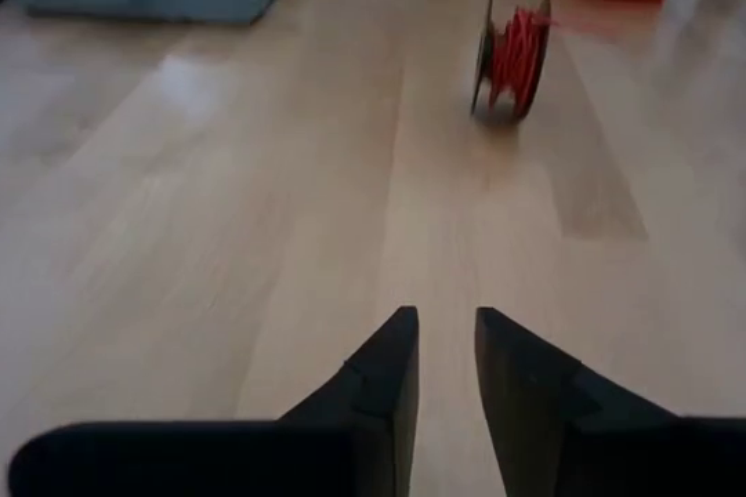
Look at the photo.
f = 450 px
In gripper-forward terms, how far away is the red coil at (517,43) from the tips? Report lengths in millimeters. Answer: 182
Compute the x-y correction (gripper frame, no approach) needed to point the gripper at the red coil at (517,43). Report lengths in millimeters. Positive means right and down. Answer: (+52, -81)
